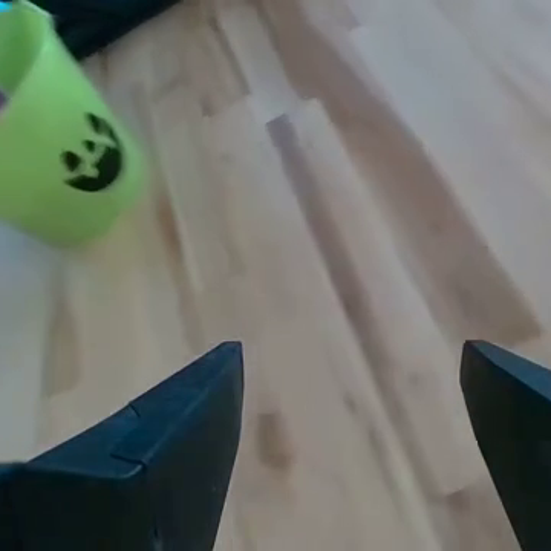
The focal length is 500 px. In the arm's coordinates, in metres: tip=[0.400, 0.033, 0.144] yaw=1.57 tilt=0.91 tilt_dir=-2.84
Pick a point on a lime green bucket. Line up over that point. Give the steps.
Lime green bucket: pixel (42, 169)
Spot straight below the gripper: (452, 459)
Gap right in the image ≈ -0.228 m
Gap up in the image ≈ 0.180 m
Image right, in the arm's axes = (cos(yaw), sin(yaw)) = (cos(1.57), sin(1.57)) = (0.001, 1.000)
Image up, in the arm's axes = (-sin(yaw), cos(yaw)) = (-1.000, 0.001)
Move = gap right · image right + gap up · image up = -0.228 · (0.001, 1.000) + 0.180 · (-1.000, 0.001) = (-0.180, -0.228) m
Goal = tip + move = (0.400, 0.033) + (-0.180, -0.228) = (0.220, -0.195) m
Length of the move = √((-0.180)² + (-0.228)²) = 0.290 m
Lined up to begin with (within 0.02 m)? 0.290 ≥ 0.02, so no
